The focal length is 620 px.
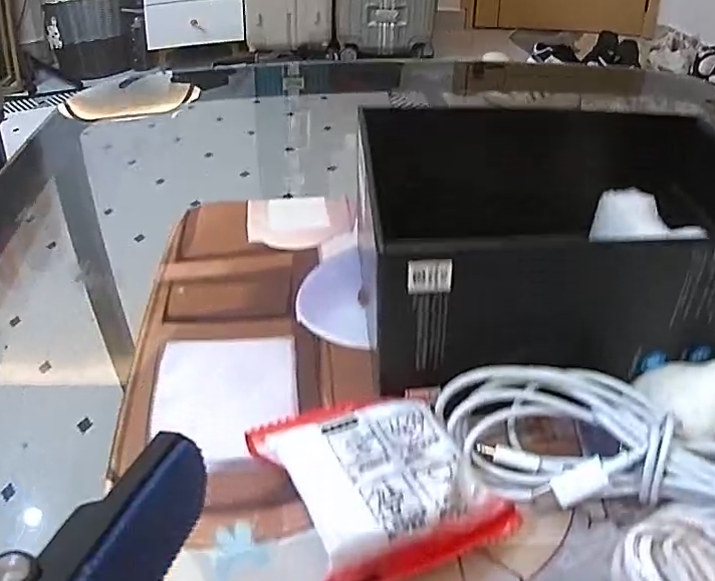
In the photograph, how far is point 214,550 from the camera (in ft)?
0.576

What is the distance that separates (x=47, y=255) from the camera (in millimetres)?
319

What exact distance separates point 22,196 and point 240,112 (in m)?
0.188

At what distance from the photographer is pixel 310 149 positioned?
1.377 feet

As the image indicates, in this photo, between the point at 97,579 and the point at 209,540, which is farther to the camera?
the point at 209,540

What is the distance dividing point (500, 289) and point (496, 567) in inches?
3.33

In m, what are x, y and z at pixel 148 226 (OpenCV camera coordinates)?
(-0.121, -0.035, 0.339)

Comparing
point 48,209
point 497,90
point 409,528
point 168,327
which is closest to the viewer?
point 409,528

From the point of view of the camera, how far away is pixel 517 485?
0.181 metres

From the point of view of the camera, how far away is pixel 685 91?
0.573 meters

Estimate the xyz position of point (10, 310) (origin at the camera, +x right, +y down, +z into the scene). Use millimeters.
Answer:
(-179, 12, 280)

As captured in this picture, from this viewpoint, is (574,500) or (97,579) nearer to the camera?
(97,579)

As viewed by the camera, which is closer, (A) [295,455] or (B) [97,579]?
(B) [97,579]

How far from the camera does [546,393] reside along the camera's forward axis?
0.191 meters

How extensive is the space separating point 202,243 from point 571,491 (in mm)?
218

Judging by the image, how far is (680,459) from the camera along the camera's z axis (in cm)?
15.9

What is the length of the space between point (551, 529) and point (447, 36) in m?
2.357

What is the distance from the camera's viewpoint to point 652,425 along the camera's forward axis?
168 millimetres

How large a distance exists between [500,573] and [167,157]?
0.352 meters

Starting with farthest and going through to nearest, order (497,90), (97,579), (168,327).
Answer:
(497,90), (168,327), (97,579)

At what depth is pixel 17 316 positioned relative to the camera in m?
0.276

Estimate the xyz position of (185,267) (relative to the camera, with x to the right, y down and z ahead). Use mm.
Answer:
(-85, -10, 294)

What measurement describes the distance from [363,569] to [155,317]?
15.6 centimetres
